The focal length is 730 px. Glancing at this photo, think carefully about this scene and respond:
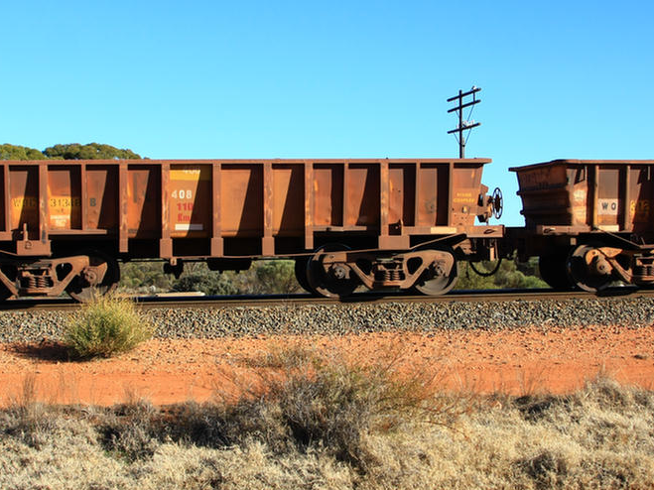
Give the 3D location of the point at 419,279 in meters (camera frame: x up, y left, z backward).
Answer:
(-0.67, -1.80, -14.47)

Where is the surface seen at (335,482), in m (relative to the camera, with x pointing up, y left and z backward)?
(-1.74, -0.06, -5.42)

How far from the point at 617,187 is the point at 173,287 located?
1315cm

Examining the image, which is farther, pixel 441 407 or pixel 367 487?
pixel 441 407

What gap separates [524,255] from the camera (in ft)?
49.2

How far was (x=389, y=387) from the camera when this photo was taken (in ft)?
21.4

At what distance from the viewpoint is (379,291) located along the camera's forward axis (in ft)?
47.9

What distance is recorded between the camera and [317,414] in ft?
20.8

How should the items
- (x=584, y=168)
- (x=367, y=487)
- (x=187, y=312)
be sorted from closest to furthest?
(x=367, y=487) → (x=187, y=312) → (x=584, y=168)

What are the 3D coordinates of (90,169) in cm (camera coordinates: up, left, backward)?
(141, 440, -1338)

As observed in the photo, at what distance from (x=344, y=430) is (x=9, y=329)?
7337 millimetres

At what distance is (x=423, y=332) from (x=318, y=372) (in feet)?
16.5

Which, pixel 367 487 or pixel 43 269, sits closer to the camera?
pixel 367 487

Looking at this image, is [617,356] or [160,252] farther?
[160,252]

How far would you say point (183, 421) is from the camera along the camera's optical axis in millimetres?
6834

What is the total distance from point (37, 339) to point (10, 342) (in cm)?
38

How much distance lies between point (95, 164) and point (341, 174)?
4605mm

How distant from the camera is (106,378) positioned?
29.7 ft

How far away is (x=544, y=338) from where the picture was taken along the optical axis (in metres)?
11.5

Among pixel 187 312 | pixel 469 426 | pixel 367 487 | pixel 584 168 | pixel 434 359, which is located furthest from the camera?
pixel 584 168

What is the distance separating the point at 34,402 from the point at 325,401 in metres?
2.87

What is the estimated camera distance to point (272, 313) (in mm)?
12265

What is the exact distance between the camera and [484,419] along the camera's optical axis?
6.83m
